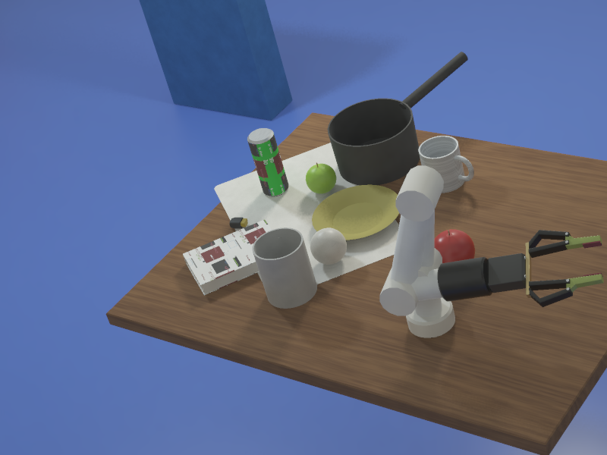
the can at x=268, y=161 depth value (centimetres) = 272
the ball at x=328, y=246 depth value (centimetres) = 251
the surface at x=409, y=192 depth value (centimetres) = 215
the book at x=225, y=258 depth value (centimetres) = 260
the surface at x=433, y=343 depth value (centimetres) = 231
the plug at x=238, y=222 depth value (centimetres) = 270
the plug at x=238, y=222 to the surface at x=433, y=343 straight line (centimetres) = 56
